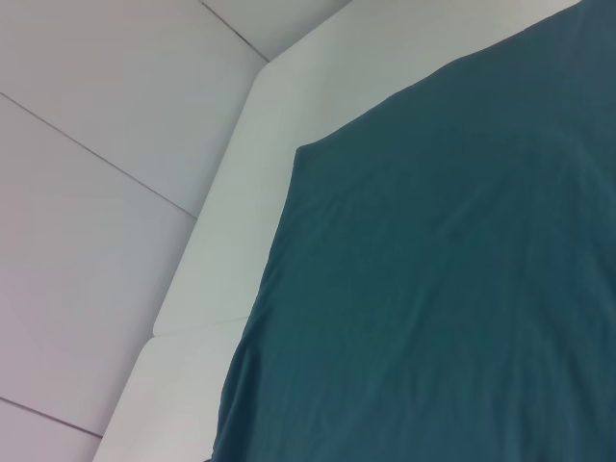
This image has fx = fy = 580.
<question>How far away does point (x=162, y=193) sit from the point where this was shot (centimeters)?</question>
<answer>About 100.9 cm.</answer>
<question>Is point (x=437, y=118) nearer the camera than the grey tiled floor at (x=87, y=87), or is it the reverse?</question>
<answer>Point (x=437, y=118).</answer>
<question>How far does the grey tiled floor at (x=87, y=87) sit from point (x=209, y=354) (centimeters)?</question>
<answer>About 51.4 cm.</answer>
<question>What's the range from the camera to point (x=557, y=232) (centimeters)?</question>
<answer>About 42.9 cm.</answer>
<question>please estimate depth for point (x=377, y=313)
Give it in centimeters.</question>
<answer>About 52.6 cm.</answer>
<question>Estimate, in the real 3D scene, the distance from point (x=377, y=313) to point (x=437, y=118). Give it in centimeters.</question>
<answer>About 23.1 cm.</answer>
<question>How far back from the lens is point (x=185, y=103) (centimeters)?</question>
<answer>About 107.3 cm.</answer>
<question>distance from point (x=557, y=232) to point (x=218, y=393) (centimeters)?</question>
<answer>About 40.7 cm.</answer>
